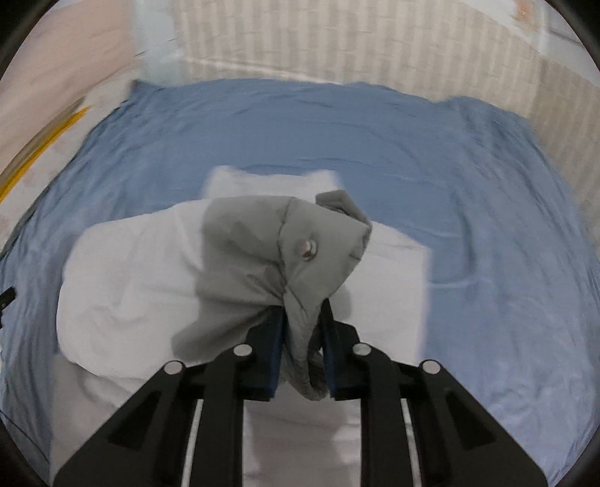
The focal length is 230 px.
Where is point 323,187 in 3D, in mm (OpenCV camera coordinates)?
(33, -87, 323)

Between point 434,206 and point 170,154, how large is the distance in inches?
24.12

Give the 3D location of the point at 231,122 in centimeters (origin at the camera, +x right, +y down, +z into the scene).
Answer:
(-19.6, -35.7, 56.4)

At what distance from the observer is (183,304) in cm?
15.8

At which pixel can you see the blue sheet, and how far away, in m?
[375,131], 0.538 m

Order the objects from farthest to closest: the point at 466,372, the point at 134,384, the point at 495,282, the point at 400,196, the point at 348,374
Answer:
the point at 400,196 > the point at 495,282 > the point at 466,372 > the point at 134,384 > the point at 348,374

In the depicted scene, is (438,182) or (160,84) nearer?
(438,182)

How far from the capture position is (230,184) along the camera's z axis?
0.310 metres

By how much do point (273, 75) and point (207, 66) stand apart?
349 mm

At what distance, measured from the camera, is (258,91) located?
0.711 metres

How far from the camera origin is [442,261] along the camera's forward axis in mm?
314

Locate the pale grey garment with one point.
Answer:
(285, 244)

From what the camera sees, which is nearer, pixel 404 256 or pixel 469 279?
pixel 404 256

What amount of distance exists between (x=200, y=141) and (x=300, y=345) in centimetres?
58.1

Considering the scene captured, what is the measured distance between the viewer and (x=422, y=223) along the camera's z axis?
0.358 m

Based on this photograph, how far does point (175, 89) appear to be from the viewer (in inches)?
31.50

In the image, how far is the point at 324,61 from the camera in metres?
0.762

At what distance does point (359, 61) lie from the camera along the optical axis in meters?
0.734

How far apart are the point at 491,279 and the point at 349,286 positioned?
11.12 inches
